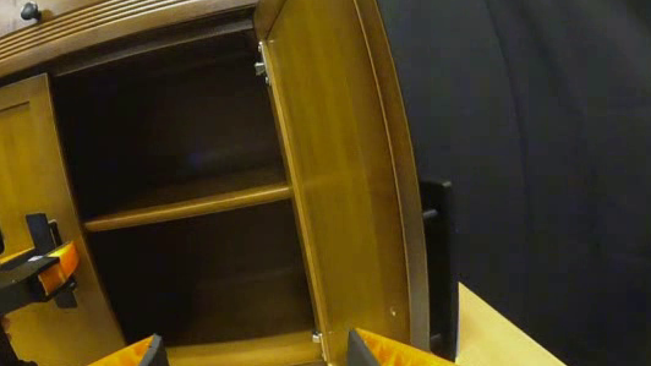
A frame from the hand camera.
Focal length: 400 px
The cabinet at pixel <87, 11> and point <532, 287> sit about 1309 mm from each other.
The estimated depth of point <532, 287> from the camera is 1055 mm.
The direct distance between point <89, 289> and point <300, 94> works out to 406 mm.
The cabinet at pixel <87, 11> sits 361 mm from the camera.
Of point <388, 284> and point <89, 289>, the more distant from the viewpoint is point <89, 289>.
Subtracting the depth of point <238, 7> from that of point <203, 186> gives 202 mm.
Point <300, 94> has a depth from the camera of 301 mm.
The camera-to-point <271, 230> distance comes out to 852 mm.
